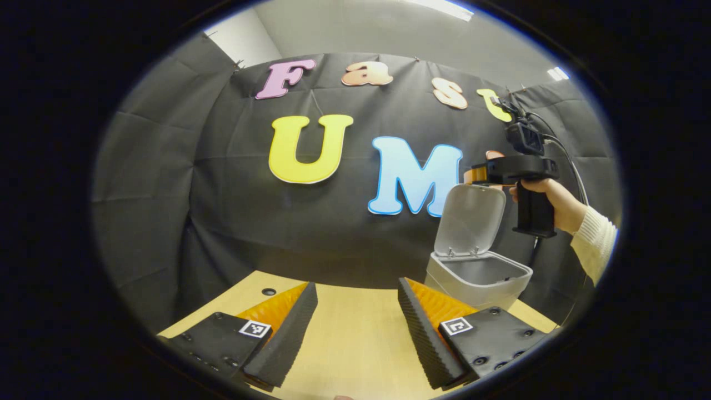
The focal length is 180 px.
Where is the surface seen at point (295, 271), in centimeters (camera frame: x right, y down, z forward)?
(-26.3, 33.9, 72.6)

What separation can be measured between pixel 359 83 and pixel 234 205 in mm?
925

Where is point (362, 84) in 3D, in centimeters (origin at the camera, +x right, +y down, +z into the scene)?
(4.7, -70.0, 70.9)

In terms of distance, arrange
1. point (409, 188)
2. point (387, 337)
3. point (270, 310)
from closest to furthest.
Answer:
point (270, 310) < point (387, 337) < point (409, 188)

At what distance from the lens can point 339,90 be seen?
0.713m

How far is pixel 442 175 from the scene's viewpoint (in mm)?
687

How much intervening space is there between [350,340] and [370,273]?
36.8 centimetres

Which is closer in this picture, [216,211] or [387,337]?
[387,337]

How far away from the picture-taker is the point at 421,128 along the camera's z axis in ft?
2.275

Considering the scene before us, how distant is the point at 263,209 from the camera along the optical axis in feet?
2.349

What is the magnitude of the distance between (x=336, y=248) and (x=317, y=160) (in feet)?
1.385

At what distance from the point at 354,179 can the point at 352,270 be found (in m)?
0.440

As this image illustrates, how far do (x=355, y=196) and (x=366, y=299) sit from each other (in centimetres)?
49.6

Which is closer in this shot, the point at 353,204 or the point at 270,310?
the point at 270,310

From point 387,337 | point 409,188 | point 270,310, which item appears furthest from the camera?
point 409,188

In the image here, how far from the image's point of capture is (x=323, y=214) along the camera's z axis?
713 millimetres

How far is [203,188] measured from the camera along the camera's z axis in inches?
28.11

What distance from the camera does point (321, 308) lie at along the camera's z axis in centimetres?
55.7

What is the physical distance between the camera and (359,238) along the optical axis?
28.17 inches

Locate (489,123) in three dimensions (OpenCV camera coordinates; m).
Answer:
(0.794, -0.540, 0.702)

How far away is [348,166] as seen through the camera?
70.5 cm

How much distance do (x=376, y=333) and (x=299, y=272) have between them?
45.4 centimetres

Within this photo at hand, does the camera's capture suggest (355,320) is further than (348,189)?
No
